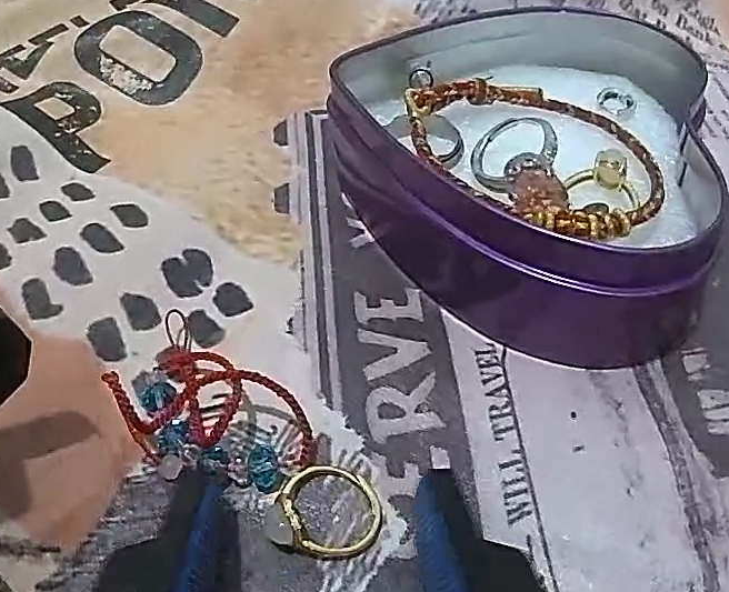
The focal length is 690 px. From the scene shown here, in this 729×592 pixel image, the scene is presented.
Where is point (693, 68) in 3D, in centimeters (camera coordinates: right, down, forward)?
(8.9, -6.1, 16.2)

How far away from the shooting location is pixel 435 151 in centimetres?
15.5

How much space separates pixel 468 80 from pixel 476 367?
0.254ft

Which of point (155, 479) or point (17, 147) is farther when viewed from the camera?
point (17, 147)

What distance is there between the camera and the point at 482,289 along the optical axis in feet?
0.463

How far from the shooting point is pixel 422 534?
0.108 m

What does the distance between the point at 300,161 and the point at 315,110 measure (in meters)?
0.024

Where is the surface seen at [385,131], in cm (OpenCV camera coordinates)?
(0.5, -3.5, 14.5)

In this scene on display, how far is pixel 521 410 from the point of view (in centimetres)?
13.4

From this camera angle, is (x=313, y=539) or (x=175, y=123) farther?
(x=175, y=123)

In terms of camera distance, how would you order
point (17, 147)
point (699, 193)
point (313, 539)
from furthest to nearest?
point (17, 147)
point (699, 193)
point (313, 539)

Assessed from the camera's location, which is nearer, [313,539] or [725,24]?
[313,539]

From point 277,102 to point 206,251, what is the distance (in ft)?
0.204

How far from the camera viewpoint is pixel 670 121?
16.2 cm

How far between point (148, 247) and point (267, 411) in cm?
5.3

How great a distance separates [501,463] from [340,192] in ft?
0.289

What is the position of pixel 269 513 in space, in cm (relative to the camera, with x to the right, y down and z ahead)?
(-1.7, 4.0, 12.1)

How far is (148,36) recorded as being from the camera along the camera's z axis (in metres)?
0.198

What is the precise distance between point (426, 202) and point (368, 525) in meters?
0.065

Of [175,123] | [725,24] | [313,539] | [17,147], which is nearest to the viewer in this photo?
[313,539]

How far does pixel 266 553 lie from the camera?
0.116 m

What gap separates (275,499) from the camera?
0.123 m

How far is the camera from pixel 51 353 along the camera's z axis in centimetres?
13.5
